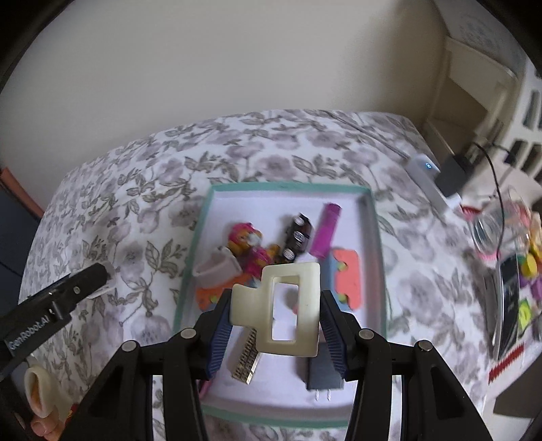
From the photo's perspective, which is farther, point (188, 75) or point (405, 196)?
point (188, 75)

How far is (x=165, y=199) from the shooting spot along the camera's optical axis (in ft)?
1.080

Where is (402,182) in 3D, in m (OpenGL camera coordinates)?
(0.215, 0.095, -0.296)

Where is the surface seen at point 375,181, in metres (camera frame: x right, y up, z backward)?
(0.164, 0.092, -0.301)

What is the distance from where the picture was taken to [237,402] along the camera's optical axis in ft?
0.588

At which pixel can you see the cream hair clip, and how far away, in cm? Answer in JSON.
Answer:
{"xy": [280, 305], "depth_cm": 22.8}

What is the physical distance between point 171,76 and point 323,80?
360 millimetres

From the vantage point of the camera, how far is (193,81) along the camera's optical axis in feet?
1.180

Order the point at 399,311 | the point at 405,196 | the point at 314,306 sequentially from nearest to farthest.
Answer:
the point at 314,306, the point at 399,311, the point at 405,196

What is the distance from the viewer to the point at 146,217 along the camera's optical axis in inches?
12.49

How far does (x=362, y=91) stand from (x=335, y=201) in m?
0.334

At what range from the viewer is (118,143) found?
0.472m

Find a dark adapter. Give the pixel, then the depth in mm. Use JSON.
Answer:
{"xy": [323, 373], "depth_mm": 165}

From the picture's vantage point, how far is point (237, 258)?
235mm

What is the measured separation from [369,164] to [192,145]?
0.360 metres

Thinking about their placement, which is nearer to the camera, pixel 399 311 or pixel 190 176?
pixel 399 311

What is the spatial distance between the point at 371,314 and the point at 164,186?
0.394 m

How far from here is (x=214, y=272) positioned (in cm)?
20.7

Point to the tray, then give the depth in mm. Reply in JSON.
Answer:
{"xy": [372, 237], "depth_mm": 246}

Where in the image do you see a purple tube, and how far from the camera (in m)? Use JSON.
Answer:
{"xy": [325, 229], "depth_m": 0.257}

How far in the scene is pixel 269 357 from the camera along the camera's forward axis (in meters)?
0.202
